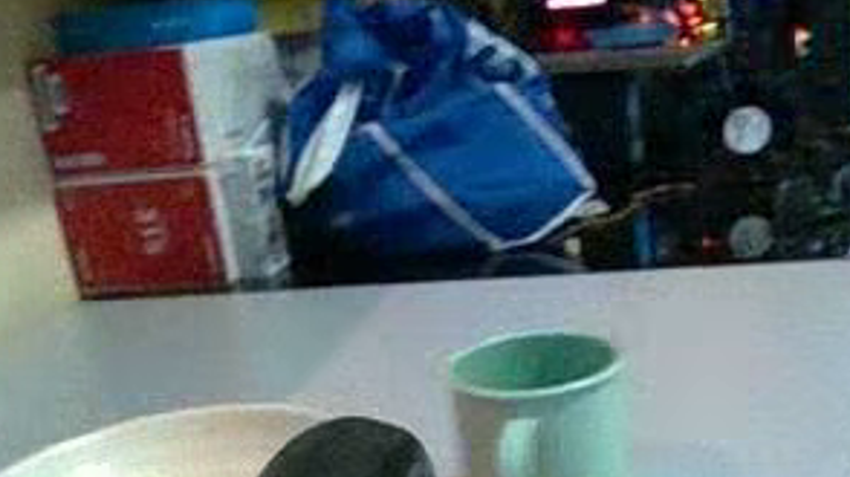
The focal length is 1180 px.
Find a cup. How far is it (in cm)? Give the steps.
Position in the image: (542, 400)
Edge pixels: (463, 446), (624, 435)
Size in the image = sqrt((624 - 463)^2 + (446 - 435)^2) = 161 px
Actual size: about 7.1 cm
Depth = focal length * actual size / size in the image = 1180 * 7.1 / 161 = 52.0 cm
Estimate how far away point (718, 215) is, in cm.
119.4
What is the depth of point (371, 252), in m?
1.043
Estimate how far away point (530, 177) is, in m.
1.031
